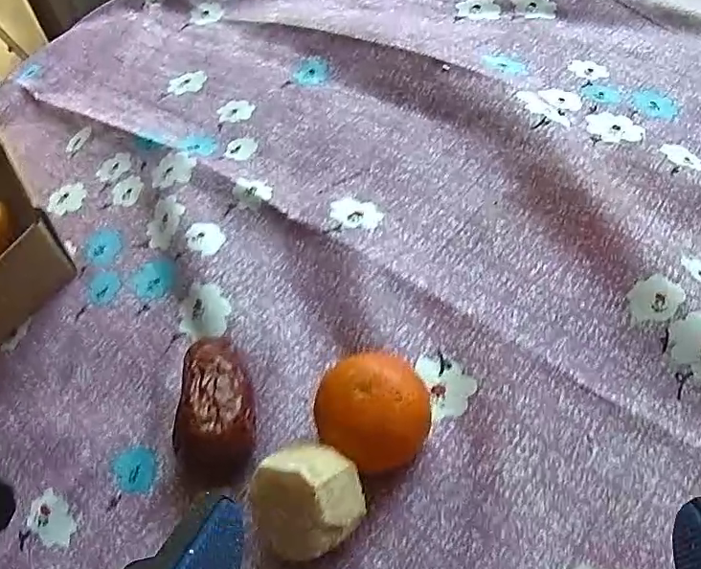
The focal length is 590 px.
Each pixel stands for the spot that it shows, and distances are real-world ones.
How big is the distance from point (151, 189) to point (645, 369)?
22.5 cm

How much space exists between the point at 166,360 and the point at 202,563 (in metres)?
0.123

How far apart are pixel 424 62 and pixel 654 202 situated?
0.132m

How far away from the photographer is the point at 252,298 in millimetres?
215

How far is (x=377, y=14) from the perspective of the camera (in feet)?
1.092

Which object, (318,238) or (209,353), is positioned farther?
(318,238)

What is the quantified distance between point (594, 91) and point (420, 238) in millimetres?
129

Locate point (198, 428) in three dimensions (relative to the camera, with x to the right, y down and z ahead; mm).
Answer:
(-45, 41, 165)

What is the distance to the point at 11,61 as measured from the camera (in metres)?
1.790

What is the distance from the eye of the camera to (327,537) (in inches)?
5.82

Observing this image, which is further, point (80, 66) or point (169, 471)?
point (80, 66)

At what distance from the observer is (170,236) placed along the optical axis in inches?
9.53

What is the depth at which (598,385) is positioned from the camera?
0.172 metres

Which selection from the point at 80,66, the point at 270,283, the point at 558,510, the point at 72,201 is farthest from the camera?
the point at 80,66

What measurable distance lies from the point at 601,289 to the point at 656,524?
0.083 m

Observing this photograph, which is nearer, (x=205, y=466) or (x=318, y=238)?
(x=205, y=466)

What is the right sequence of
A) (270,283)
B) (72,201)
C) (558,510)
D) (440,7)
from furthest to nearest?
1. (440,7)
2. (72,201)
3. (270,283)
4. (558,510)

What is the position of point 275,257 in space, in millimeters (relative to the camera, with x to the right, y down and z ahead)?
(-30, -11, 229)

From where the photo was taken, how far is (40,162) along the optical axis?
1.025ft

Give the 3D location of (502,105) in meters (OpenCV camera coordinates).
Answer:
(0.064, -0.080, 0.245)

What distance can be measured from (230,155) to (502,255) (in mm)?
141

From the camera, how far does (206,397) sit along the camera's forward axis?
0.170 metres

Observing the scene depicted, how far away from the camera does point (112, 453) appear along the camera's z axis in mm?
189
